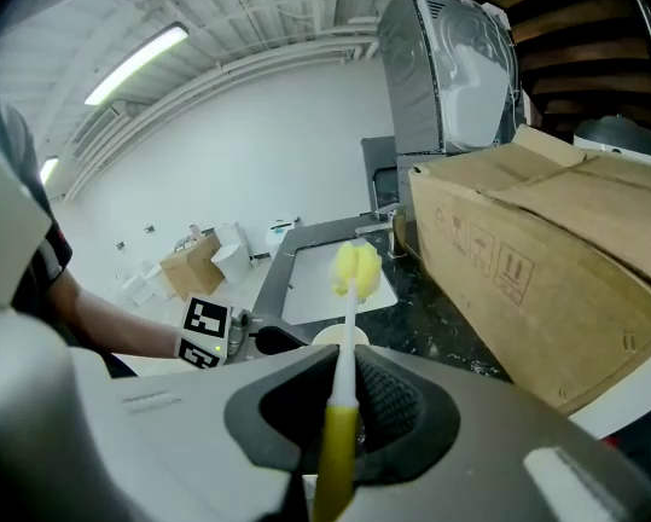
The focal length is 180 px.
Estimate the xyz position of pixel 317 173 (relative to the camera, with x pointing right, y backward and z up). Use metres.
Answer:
(-0.132, -2.321, 1.183)

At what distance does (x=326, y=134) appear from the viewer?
2.087m

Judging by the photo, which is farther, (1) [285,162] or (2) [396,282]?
(1) [285,162]

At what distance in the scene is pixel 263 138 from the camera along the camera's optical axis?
211.1 centimetres

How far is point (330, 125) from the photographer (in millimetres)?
2029

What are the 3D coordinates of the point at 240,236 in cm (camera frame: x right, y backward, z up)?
(-125.2, -259.1, 35.7)

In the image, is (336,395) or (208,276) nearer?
(336,395)

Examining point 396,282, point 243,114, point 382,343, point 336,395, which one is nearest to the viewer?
point 336,395

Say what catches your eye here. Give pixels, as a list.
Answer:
- cup [343,335]

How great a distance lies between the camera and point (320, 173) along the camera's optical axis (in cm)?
231.9

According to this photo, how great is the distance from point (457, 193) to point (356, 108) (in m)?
2.544

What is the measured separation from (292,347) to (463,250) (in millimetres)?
327

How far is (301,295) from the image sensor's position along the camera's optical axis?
52.8 centimetres

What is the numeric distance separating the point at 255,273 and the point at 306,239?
1.961 m

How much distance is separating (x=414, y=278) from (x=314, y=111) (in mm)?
2510

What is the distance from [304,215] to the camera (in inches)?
101.76

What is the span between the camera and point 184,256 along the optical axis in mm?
1996

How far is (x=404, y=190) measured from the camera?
1.045 metres
